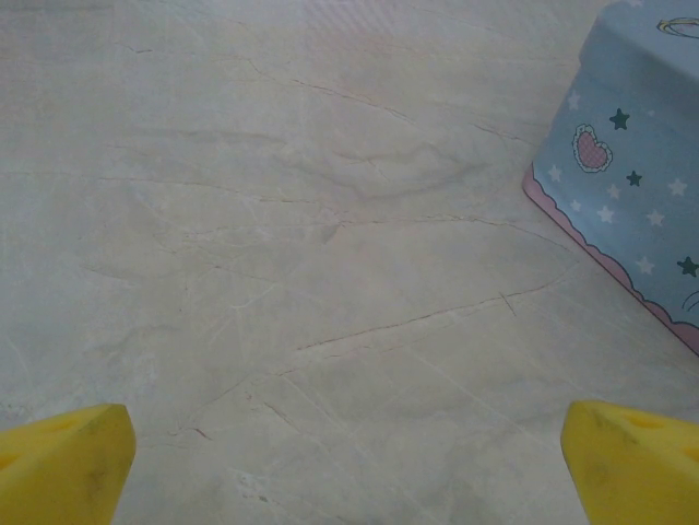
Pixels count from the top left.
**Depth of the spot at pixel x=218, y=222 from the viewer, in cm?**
approx. 18.1cm

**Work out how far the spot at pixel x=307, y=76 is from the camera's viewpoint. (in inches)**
approx. 9.6in

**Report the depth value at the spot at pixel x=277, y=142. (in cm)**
approx. 21.0cm

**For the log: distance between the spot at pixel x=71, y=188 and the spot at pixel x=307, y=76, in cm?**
approx. 13.6cm

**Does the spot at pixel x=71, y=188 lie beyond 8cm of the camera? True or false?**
true

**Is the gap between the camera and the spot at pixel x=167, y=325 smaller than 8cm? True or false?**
false

